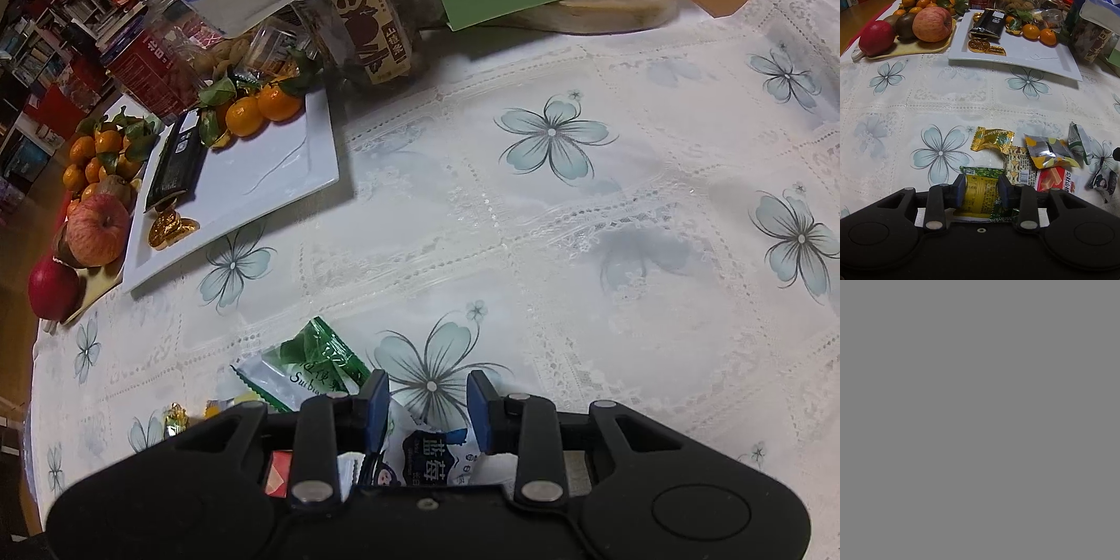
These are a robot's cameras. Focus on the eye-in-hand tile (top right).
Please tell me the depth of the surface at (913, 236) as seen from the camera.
5 cm

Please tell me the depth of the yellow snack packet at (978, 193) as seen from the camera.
16 cm

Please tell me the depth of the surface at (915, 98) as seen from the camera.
23 cm

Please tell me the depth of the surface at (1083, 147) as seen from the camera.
18 cm

